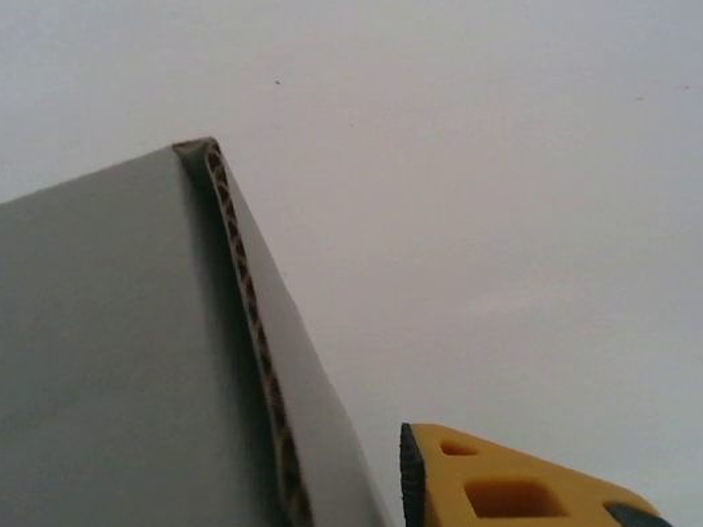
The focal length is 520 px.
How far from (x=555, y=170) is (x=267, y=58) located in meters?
0.161

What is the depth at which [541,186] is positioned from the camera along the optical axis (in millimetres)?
256

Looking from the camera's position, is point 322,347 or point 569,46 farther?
point 569,46

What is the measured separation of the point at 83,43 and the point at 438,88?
191 millimetres

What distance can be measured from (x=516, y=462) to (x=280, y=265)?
177mm

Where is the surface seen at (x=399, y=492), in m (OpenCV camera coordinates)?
(0.020, 0.093, 0.212)

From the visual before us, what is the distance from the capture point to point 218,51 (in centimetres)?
27.8

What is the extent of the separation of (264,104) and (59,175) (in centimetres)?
10.5

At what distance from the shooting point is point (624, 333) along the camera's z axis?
0.234 m

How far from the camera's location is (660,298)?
0.239 metres

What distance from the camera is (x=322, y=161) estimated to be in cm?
25.8

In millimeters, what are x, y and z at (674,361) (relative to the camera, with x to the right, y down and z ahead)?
(145, 44, 230)

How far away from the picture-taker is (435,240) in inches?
9.68

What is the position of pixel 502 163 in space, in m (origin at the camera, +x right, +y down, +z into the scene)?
(0.076, -0.050, 0.260)

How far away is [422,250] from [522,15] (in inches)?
6.21

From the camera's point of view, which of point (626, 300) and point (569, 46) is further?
point (569, 46)

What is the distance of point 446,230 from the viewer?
248 millimetres

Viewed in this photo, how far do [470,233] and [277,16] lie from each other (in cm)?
16.1

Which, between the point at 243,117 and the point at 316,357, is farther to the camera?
the point at 243,117

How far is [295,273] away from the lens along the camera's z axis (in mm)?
239

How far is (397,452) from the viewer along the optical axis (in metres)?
0.216
